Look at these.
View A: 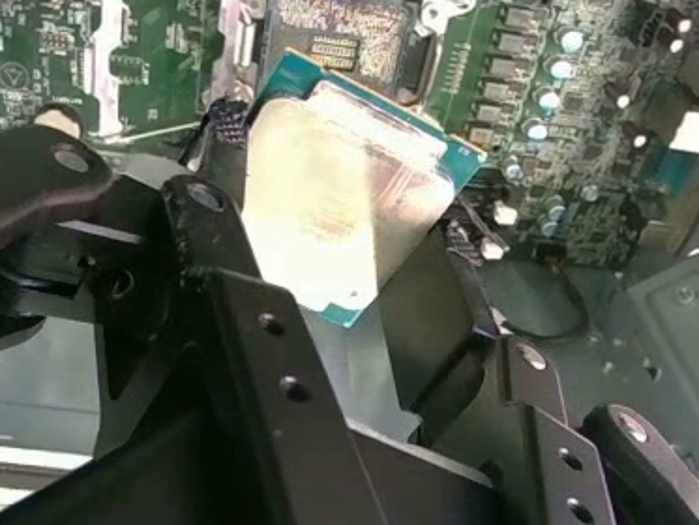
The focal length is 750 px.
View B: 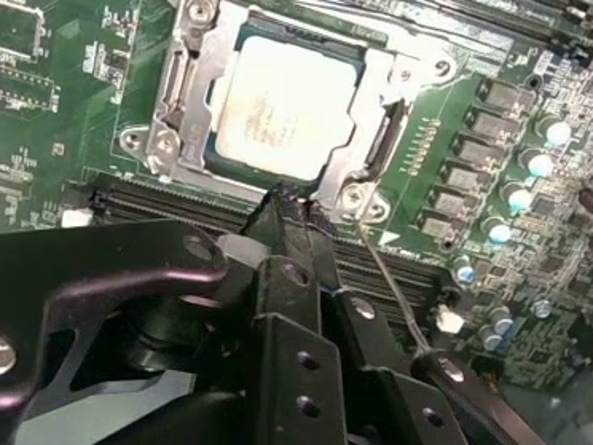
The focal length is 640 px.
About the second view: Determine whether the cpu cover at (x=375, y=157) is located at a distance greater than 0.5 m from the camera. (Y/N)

N.

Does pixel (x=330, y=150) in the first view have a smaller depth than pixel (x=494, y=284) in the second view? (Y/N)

Y.

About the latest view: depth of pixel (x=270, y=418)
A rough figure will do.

0.08 m.

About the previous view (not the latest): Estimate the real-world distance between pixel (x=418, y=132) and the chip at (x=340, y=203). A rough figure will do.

0.02 m.

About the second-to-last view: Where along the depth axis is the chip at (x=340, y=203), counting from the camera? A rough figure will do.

0.14 m.

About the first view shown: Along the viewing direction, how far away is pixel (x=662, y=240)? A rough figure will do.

0.34 m.

